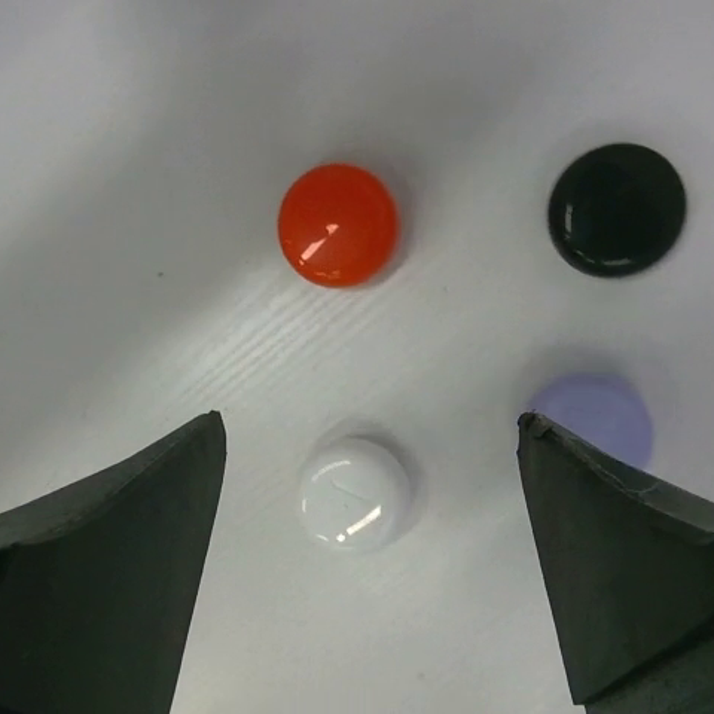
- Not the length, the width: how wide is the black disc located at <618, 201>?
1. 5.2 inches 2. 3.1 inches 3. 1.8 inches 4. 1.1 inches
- 3
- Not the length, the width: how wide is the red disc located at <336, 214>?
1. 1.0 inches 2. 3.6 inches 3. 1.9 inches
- 3
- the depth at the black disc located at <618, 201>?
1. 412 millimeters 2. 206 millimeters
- 2
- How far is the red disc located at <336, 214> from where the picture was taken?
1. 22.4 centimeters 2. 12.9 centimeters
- 1
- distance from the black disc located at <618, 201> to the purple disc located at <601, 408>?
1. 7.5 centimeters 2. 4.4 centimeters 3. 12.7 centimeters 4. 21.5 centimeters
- 1
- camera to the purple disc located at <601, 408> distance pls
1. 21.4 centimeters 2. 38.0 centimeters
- 1
